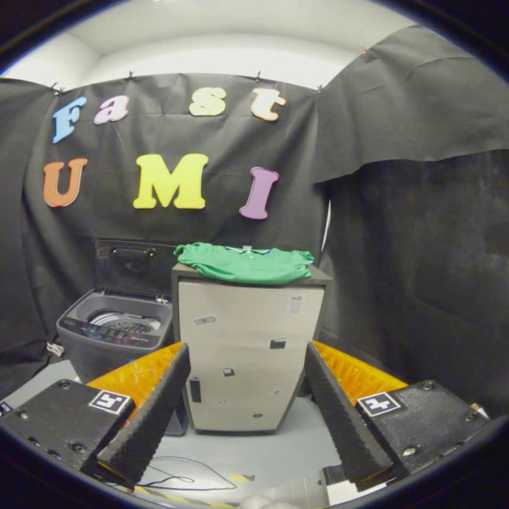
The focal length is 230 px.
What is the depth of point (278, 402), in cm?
64.7
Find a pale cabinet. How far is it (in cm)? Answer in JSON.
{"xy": [247, 353], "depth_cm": 55.5}
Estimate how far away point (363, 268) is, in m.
0.831
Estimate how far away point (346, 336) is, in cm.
92.4
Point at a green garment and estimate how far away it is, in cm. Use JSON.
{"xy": [247, 263], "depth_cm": 57.7}
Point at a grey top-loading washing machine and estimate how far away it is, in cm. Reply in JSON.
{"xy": [113, 337], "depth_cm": 51.8}
